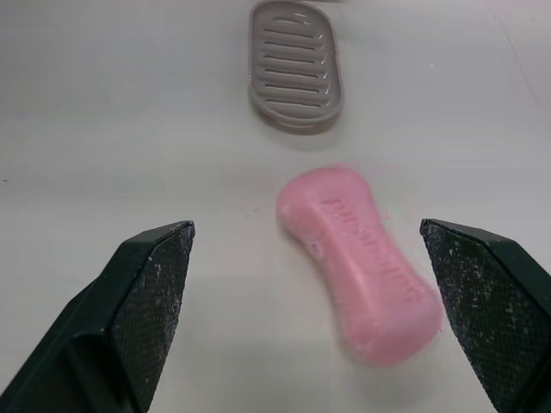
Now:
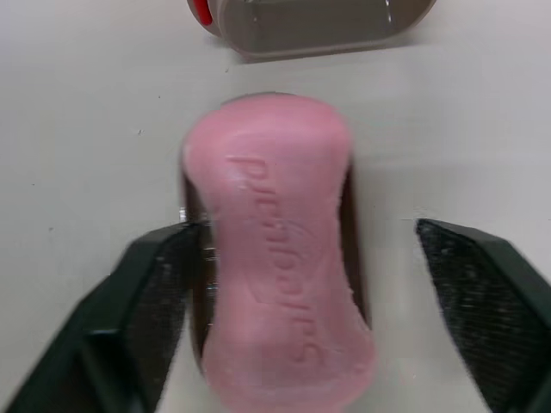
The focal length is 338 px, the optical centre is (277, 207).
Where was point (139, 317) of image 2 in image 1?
on the gripper
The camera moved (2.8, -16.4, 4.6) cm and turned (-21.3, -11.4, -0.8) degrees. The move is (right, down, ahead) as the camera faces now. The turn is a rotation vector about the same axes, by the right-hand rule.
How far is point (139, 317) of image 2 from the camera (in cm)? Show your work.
In image 1: it moves with the camera, so can't triangulate
Depth by eye ≈ 6.2 cm
